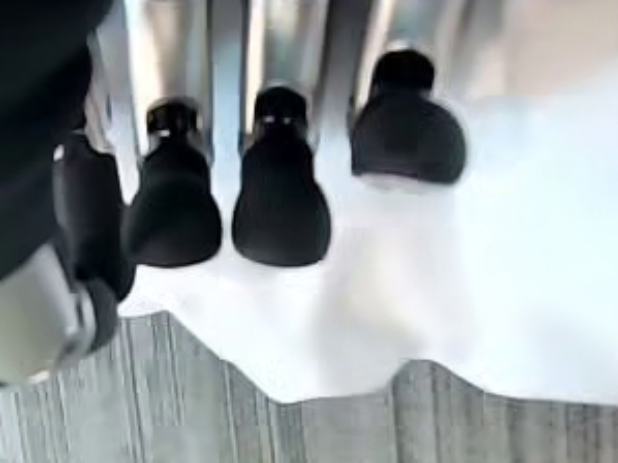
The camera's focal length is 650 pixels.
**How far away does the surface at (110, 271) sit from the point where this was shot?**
12.8 cm

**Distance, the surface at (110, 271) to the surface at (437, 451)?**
52.8 cm

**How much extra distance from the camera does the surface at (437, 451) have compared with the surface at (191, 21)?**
47.1 cm

